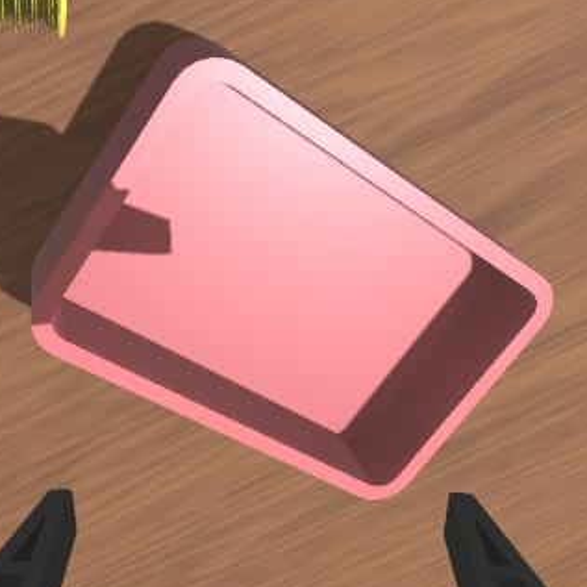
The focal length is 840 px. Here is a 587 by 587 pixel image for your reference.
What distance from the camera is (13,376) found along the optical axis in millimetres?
221

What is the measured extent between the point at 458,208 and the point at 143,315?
3.60 inches

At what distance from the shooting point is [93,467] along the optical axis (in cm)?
24.0

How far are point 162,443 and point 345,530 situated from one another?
2.91 inches

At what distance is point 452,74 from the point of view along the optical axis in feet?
0.714

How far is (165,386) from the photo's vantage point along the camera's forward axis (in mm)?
205

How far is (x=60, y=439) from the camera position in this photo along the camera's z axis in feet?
0.765

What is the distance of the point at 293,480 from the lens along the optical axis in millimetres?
261

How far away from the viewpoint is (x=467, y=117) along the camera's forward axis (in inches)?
8.81

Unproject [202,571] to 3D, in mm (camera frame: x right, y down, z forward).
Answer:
(-30, 91, 268)

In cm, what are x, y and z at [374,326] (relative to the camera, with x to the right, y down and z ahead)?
(2.3, 1.0, 24.1)

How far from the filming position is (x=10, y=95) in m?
0.191
